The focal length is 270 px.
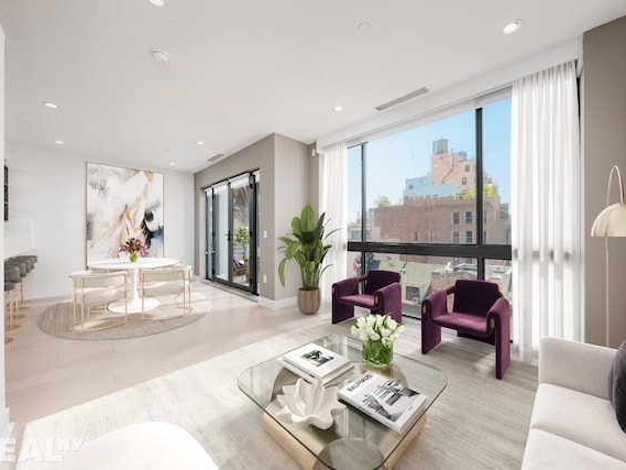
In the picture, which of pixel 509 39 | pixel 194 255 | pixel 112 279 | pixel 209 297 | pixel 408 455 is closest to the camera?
pixel 408 455

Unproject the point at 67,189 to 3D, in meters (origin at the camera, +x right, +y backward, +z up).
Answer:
(-5.02, -5.57, 0.93)

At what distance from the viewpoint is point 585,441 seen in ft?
3.77

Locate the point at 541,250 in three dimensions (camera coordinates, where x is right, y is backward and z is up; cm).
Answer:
(221, -250, -15)

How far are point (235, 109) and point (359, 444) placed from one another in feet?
12.6

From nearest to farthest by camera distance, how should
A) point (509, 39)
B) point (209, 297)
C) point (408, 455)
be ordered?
point (408, 455) < point (509, 39) < point (209, 297)

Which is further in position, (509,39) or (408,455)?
(509,39)

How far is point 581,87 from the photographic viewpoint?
2309 mm

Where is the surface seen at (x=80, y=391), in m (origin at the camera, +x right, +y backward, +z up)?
(-1.92, -2.25, -1.29)

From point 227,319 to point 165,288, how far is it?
1067 millimetres

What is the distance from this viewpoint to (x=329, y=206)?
4584mm

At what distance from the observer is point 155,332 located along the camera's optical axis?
11.6ft

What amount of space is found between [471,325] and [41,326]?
543cm

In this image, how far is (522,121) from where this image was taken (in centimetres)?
264

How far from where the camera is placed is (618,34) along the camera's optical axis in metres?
2.06

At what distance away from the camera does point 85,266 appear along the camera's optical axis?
18.9 feet

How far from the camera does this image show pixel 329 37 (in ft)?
7.54

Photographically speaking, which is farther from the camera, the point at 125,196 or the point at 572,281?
the point at 125,196

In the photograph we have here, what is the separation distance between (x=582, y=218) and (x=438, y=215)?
1.37m

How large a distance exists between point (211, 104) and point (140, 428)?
11.5 feet

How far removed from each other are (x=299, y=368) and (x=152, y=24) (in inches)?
114

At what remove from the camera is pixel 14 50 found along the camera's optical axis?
2457 mm

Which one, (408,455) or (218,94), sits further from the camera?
(218,94)
